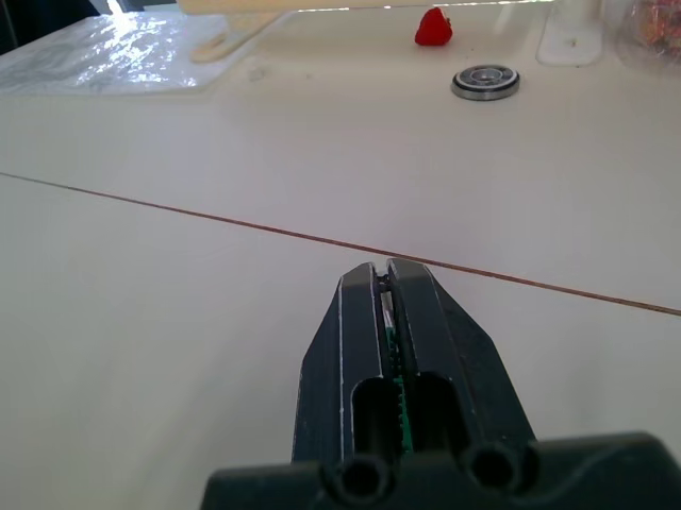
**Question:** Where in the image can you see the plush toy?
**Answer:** not visible

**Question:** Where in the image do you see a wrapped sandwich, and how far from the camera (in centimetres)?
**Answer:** can't see any wrapped sandwich

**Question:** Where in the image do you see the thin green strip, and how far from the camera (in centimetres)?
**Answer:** (x=397, y=362), 6.9 centimetres

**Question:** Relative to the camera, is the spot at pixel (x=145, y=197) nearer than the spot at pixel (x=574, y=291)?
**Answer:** nope

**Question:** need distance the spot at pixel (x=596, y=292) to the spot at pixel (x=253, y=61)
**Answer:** 39.1 centimetres

